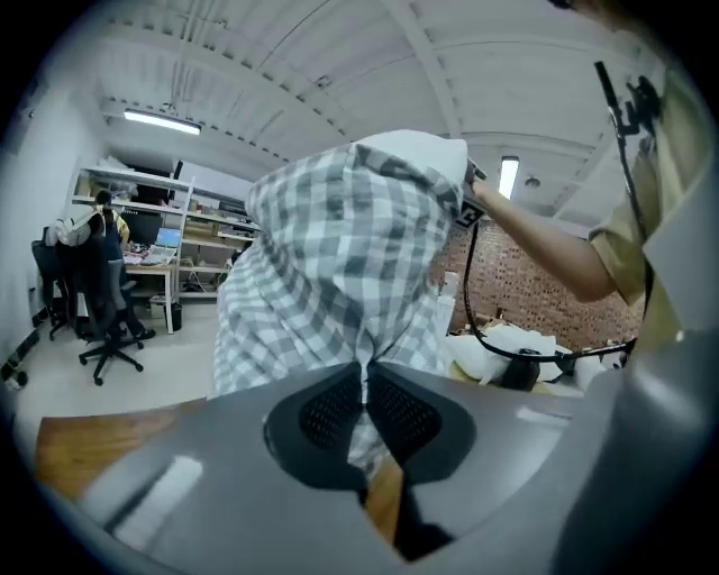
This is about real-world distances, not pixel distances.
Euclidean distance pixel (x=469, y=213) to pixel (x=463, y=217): 12 millimeters
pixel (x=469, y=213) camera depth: 259 millimeters
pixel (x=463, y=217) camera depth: 266 millimeters
